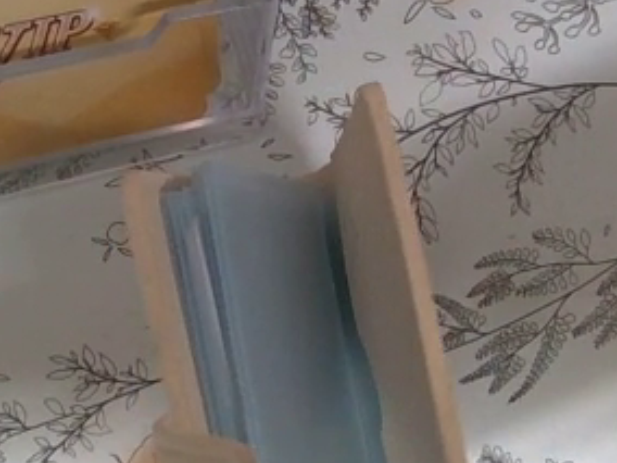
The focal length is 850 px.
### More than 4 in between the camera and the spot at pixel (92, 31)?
yep

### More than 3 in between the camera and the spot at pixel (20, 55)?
yep

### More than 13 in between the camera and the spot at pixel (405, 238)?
nope

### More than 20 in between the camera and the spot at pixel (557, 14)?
nope

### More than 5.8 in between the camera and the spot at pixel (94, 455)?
yep

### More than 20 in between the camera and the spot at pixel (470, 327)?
nope

